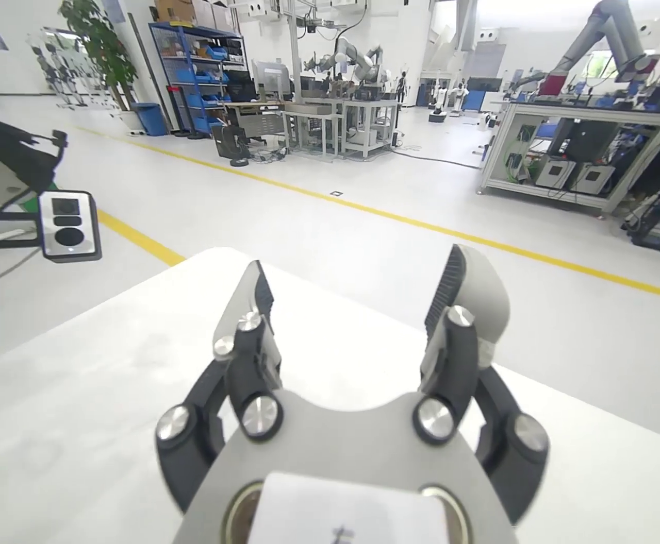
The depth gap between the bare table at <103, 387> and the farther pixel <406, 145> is 435cm.
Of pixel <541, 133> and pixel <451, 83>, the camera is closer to pixel <541, 133>.
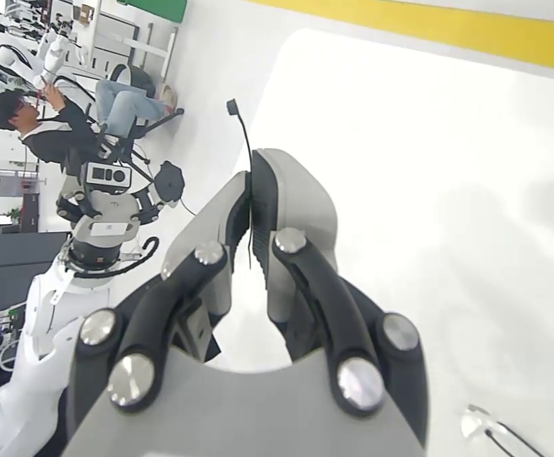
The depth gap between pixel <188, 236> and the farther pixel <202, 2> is 177cm.
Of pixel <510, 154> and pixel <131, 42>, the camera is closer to pixel <510, 154>.
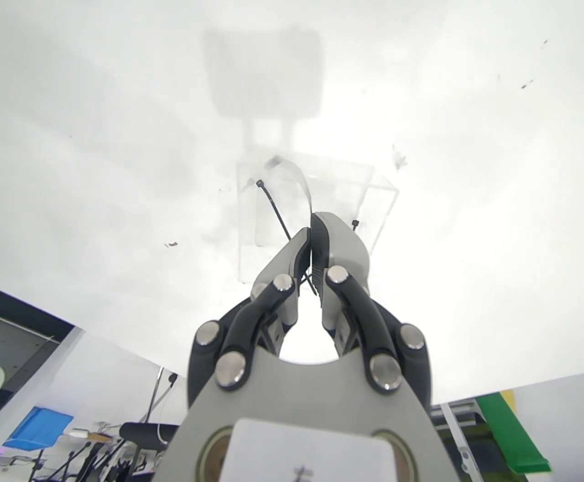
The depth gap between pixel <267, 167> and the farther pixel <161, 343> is 12cm.
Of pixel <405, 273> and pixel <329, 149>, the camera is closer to pixel <329, 149>.
